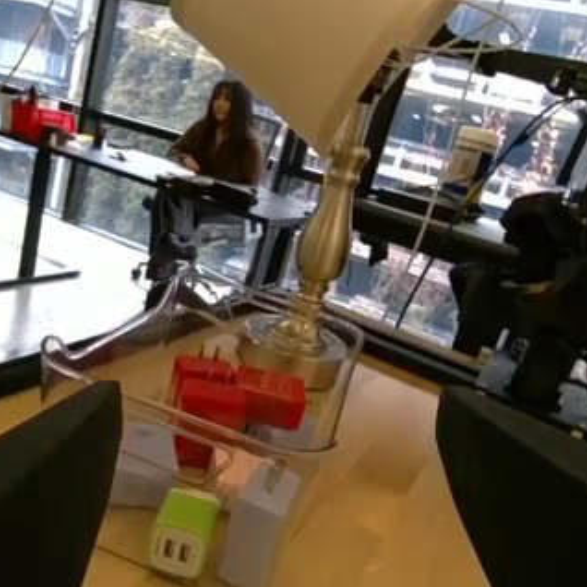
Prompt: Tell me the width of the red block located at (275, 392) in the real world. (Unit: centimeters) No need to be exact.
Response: It measures about 5 cm.

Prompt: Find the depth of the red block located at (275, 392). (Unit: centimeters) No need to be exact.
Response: Depth: 46 cm.

